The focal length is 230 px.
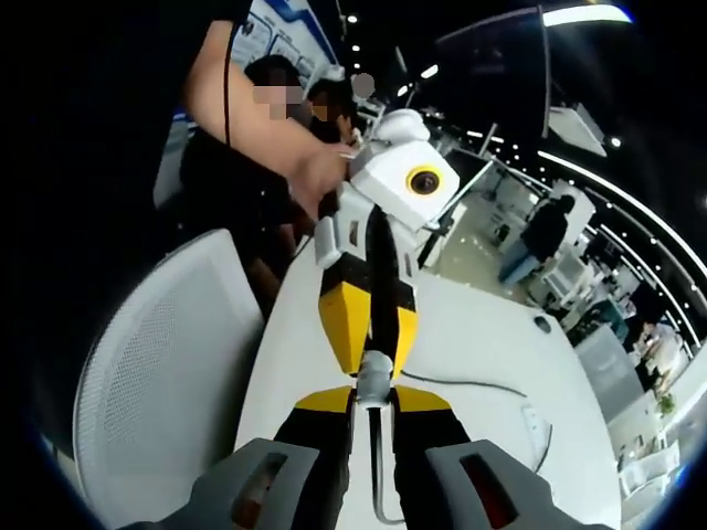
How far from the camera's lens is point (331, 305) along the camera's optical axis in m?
0.132

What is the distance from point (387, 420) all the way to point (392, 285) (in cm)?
26.4

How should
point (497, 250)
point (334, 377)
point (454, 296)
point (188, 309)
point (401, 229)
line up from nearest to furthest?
point (401, 229) < point (188, 309) < point (334, 377) < point (454, 296) < point (497, 250)

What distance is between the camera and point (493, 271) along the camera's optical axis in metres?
3.041

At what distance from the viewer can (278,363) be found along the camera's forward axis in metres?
0.324

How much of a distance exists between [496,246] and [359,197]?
14.888 feet

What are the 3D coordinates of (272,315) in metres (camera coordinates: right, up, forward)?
(-0.163, -0.072, 0.388)

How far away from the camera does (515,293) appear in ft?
9.088

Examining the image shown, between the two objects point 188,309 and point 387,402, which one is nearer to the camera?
point 387,402

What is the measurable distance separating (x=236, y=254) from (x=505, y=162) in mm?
5688

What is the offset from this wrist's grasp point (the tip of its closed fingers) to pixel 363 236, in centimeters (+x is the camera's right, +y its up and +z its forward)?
(-0.4, 8.8, 3.7)

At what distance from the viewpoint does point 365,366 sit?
0.390ft

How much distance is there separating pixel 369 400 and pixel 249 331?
32.8 cm

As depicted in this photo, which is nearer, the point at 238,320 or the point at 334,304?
the point at 334,304

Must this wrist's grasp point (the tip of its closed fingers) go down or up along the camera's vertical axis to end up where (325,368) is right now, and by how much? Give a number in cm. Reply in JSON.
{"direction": "down", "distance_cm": 8.8}

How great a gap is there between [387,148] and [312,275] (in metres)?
0.395

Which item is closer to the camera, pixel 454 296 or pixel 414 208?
pixel 414 208

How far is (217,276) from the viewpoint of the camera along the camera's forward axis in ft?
0.956

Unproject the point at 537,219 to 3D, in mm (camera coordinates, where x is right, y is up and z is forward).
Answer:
(2356, 758, 2482)

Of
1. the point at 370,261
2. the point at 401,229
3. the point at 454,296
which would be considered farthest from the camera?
the point at 454,296

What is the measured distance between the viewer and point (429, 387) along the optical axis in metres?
0.384

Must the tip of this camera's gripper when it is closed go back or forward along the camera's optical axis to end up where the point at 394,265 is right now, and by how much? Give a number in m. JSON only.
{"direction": "forward", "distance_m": 0.045}

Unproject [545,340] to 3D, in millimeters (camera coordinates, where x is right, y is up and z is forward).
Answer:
(688, -251, 668)

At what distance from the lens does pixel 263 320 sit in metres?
0.402

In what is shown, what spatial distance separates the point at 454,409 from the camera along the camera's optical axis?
0.358 metres

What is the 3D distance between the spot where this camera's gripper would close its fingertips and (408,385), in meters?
0.291

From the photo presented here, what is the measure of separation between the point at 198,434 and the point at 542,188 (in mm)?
5844
